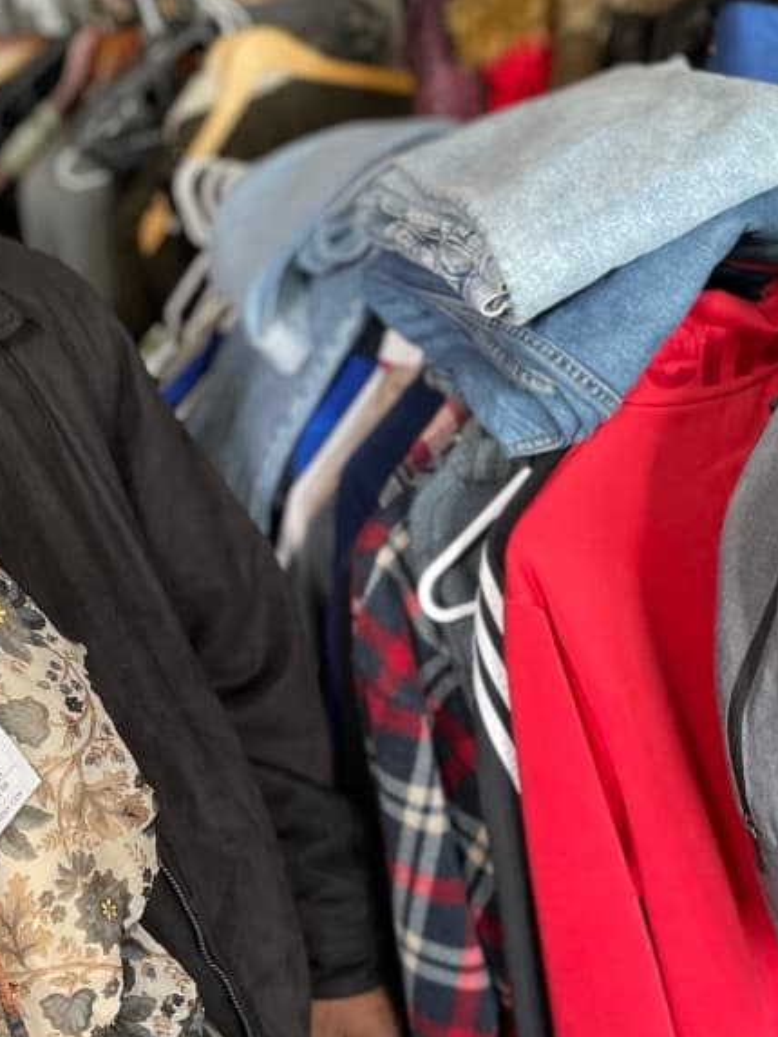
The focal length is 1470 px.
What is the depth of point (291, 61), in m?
1.878
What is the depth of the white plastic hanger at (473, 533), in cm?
97.9
